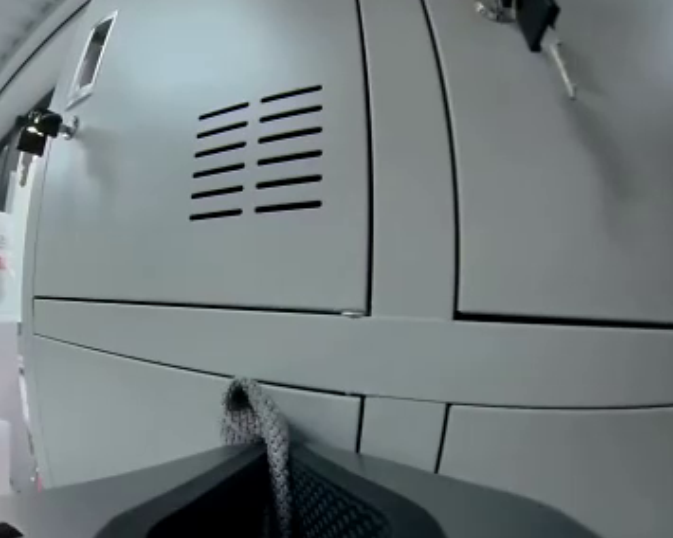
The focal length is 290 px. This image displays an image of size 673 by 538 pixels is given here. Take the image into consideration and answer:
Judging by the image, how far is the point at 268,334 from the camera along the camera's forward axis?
0.11 metres

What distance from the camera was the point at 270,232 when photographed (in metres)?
0.12

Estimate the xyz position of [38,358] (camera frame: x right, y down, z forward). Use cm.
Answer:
(-23.4, 6.7, 14.6)

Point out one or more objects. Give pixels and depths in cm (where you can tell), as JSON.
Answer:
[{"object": "small dark key", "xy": [529, 2]}, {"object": "pale grey metal locker doors", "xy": [232, 171], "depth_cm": 12.4}]

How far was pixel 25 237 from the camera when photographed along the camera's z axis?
0.541ft

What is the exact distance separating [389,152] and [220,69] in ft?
0.35

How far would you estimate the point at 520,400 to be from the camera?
9.1cm

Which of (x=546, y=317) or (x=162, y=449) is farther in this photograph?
(x=162, y=449)

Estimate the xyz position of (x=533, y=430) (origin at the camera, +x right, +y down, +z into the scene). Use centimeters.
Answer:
(7.5, 5.6, 8.8)

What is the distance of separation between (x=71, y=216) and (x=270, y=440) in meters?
0.20

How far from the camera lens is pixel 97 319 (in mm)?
133

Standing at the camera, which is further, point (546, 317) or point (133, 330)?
point (133, 330)

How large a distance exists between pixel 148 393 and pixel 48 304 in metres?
0.13

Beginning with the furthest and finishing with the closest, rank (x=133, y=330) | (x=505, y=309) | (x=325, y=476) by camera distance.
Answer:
(x=133, y=330)
(x=505, y=309)
(x=325, y=476)

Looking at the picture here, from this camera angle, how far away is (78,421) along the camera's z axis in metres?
0.13

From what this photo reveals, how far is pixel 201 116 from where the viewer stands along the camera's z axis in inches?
5.18

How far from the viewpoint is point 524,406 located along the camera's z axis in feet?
0.30
